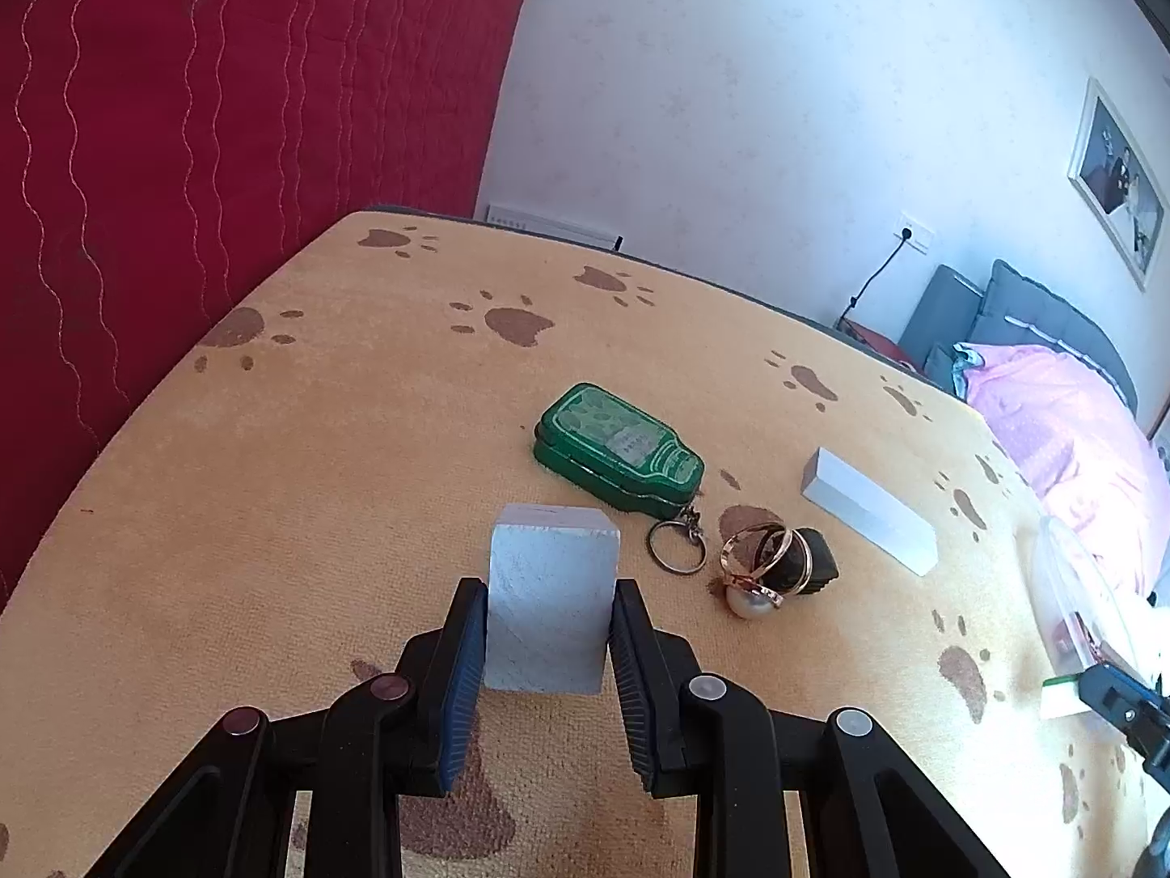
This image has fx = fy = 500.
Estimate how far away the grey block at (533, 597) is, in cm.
11.8
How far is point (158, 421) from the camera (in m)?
0.16
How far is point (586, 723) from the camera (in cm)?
12.8
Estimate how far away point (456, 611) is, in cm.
10.4
